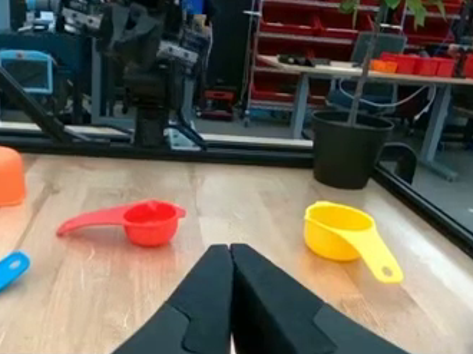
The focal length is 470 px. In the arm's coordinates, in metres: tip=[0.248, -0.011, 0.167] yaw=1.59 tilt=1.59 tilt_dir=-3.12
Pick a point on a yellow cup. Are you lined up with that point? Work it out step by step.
Yellow cup: at (343, 238)
Spot straight below the gripper: below the image
Offset right in the image ~ 0.156 m
Offset up in the image ~ 0.311 m
Image right, in the arm's axes = (cos(yaw), sin(yaw)) = (cos(1.59), sin(1.59)) = (-0.019, 1.000)
Image up, in the arm's axes = (-sin(yaw), cos(yaw)) = (-1.000, -0.019)
Move = offset right * image right + offset up * image up = 0.156 * (-0.019, 1.000) + 0.311 * (-1.000, -0.019) = (-0.314, 0.150) m
Target = tip + move = (0.248, -0.011) + (-0.314, 0.150) = (-0.066, 0.139) m
Length of the move = sqrt((-0.314)**2 + 0.150**2) = 0.348 m
Lined up (within 0.02 m)? 0.348 >= 0.02, so no
